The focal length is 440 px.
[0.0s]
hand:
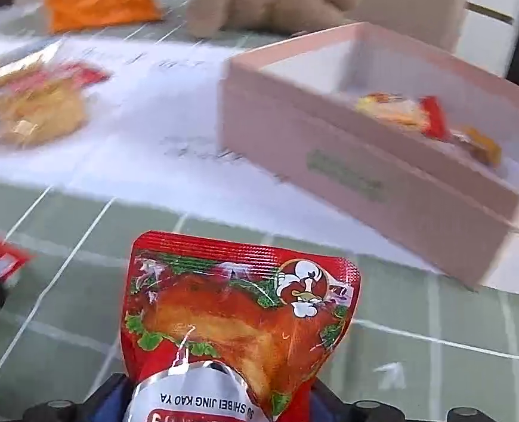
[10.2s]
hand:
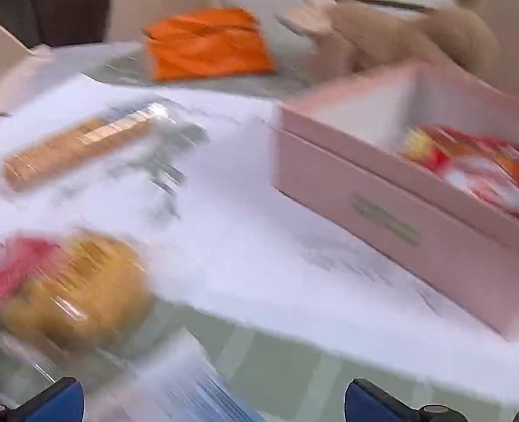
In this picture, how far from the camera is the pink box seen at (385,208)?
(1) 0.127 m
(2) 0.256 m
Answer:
(2) 0.256 m
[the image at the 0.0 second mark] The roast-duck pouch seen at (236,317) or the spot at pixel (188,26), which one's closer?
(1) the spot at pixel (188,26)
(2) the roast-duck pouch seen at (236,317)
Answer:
(2) the roast-duck pouch seen at (236,317)
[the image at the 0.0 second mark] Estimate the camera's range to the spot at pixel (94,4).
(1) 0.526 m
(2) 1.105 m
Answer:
(1) 0.526 m
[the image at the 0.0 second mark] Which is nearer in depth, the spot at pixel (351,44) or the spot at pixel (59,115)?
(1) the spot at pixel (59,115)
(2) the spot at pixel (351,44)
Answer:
(1) the spot at pixel (59,115)
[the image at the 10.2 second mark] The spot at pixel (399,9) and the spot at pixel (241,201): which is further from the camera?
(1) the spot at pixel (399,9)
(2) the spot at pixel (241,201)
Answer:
(1) the spot at pixel (399,9)
